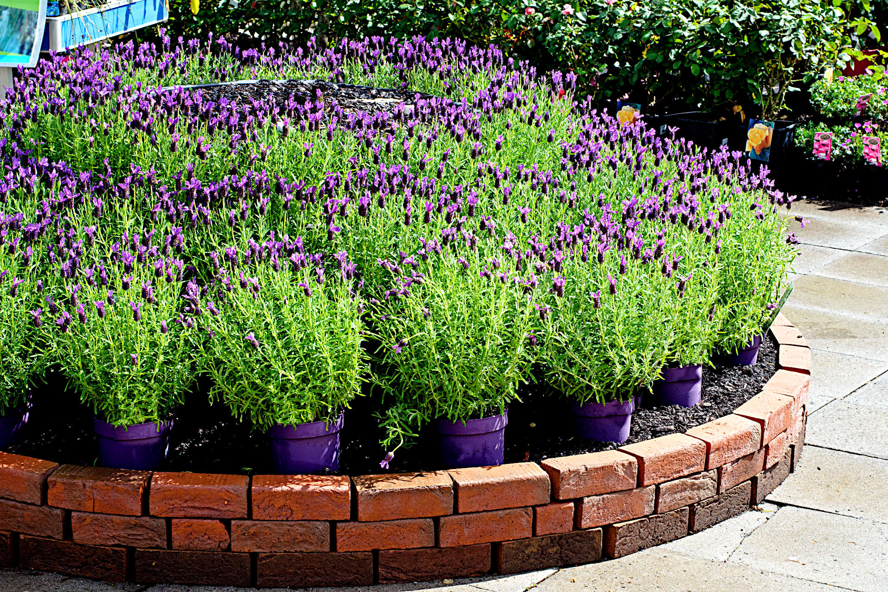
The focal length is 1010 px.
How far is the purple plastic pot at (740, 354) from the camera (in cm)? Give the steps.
Endpoints: (725, 363), (761, 341)
Physical span ≈ 17.8 cm
Span in pixels = √((761 - 725)² + (363 - 341)²) = 42 px
Depth = focal length × physical span / span in pixels = 1010 × 17.8 / 42 = 428.0 cm
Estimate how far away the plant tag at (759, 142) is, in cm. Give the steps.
Endpoints: (762, 120), (756, 159)
Physical span ≈ 34.0 cm
Span in pixels = √((762 - 756)² + (159 - 120)²) = 39 px
Depth = focal length × physical span / span in pixels = 1010 × 34.0 / 39 = 880.5 cm
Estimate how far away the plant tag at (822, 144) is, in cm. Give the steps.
Endpoints: (823, 132), (821, 160)
Physical span ≈ 23.6 cm
Span in pixels = √((823 - 821)² + (160 - 132)²) = 28 px
Depth = focal length × physical span / span in pixels = 1010 × 23.6 / 28 = 851.3 cm
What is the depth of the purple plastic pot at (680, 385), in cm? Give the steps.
Endpoints: (653, 386), (701, 386)
Physical span ≈ 18.5 cm
Span in pixels = 701 - 653 = 48 px
Depth = focal length × physical span / span in pixels = 1010 × 18.5 / 48 = 389.3 cm
